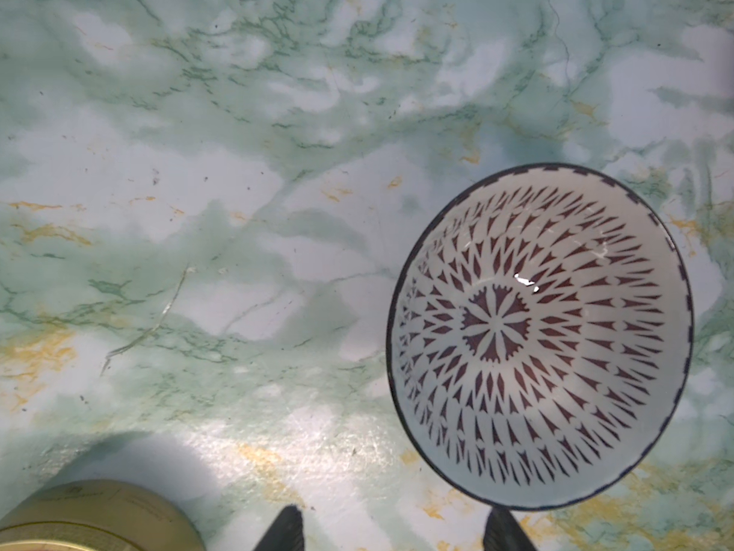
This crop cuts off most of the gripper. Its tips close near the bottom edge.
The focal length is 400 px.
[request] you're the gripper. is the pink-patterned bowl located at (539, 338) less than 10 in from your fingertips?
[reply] Yes.
